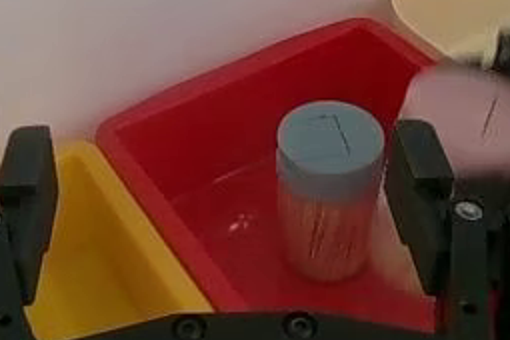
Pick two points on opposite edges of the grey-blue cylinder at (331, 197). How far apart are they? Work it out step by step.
Real size ≈ 9.2 cm
Edges: (331, 101), (331, 281)
Size in the image = 281 - 101 = 180 px
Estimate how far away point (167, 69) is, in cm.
43.3
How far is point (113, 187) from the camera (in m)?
0.375
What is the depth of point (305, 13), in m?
0.469
